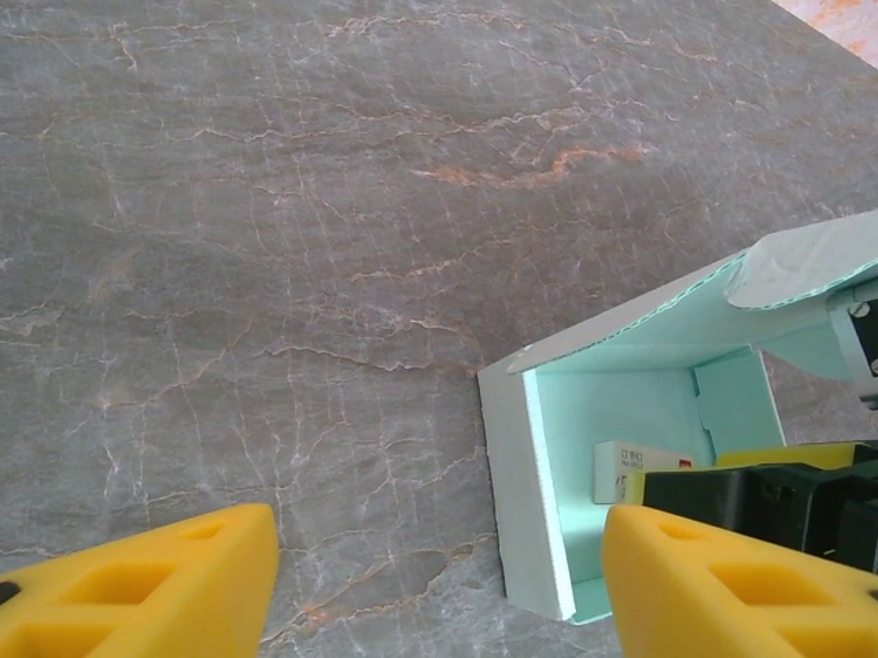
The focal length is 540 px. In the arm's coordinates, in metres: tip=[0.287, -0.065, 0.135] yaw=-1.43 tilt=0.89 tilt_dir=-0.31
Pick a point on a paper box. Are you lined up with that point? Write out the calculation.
Paper box: pixel (524, 468)
Where the gripper would land, going straight down: (283, 519)
Offset right in the image ≈ 0.087 m
Offset up in the image ≈ 0.019 m
Image right, in the arm's axes = (cos(yaw), sin(yaw)) = (cos(-1.43), sin(-1.43)) = (0.140, -0.990)
Image up, in the arm's axes = (-sin(yaw), cos(yaw)) = (0.990, 0.140)
Move = offset right × image right + offset up × image up = 0.087 × (0.140, -0.990) + 0.019 × (0.990, 0.140) = (0.031, -0.083) m
New position = tip + move = (0.287, -0.065) + (0.031, -0.083) = (0.318, -0.148) m
Distance to move = √(0.031² + (-0.083)²) = 0.089 m
Lined up (within 0.02 m)? 0.089 ≥ 0.02, so no
